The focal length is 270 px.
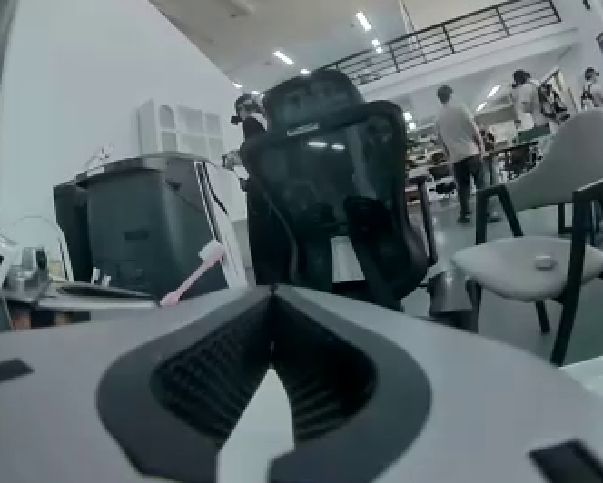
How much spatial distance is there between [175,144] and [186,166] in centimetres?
144.2

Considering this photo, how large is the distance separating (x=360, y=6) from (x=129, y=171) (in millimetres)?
6120

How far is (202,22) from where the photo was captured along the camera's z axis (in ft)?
15.39

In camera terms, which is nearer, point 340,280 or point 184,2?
point 340,280

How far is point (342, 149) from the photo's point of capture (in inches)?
29.08

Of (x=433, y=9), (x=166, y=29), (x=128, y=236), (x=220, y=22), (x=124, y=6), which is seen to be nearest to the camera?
(x=128, y=236)

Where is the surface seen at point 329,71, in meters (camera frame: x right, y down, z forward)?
(0.086, -0.464, 0.661)

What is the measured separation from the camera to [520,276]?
59.6 cm

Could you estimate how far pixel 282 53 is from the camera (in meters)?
5.67

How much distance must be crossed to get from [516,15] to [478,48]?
43.25 inches

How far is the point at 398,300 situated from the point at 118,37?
10.092 feet

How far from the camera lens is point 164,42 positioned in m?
2.34

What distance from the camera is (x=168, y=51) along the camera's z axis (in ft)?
7.88

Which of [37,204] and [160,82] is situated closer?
[37,204]

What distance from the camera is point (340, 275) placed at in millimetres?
906

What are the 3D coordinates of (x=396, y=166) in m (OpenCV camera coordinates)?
(0.275, -0.204, 0.745)

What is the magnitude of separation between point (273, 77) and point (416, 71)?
148.83 inches

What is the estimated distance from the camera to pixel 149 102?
2105 mm

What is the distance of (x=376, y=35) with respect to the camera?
481.0cm

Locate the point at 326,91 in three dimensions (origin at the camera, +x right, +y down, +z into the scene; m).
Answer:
(0.074, -0.409, 0.681)

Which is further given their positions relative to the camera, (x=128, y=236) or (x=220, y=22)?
(x=220, y=22)

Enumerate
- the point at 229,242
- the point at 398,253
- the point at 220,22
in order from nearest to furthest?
the point at 398,253 → the point at 229,242 → the point at 220,22

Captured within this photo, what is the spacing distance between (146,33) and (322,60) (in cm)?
482.1
